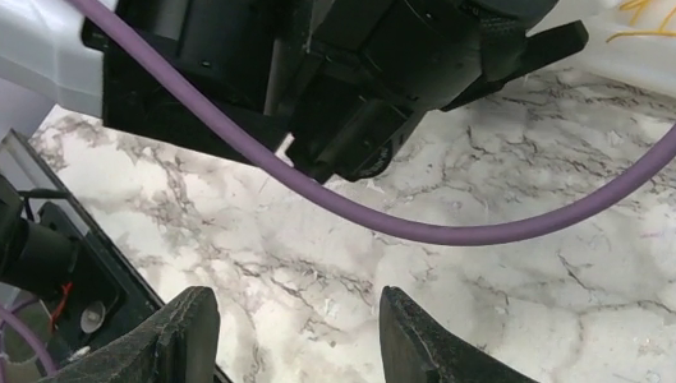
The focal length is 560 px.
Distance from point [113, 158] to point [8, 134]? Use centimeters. Approx. 24.5 centimeters
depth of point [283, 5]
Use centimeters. Approx. 24.2 centimeters
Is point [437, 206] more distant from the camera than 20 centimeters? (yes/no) Yes
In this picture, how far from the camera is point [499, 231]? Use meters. Approx. 0.191 meters
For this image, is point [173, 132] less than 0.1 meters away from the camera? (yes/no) No
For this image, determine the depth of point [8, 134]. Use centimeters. Approx. 72.4 centimeters
